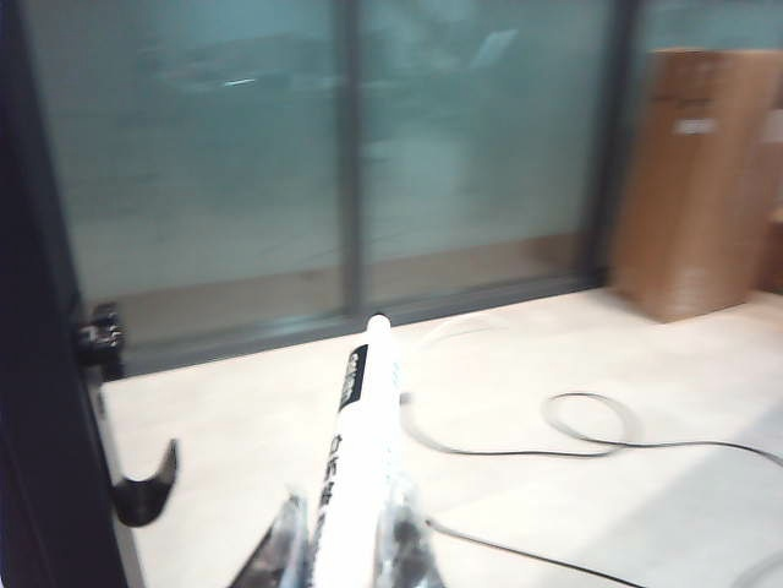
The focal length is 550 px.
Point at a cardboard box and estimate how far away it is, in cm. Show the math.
Pixel: (707, 153)
Edges: (674, 319), (730, 51)
Size in the image = sqrt((730 - 674)^2 + (319 - 51)^2) = 274 px
Real size: about 96.8 cm
Depth = focal length * real size / size in the image = 550 * 96.8 / 274 = 194.3 cm
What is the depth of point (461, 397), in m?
1.71
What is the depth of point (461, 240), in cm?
210.7
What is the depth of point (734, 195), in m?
2.04
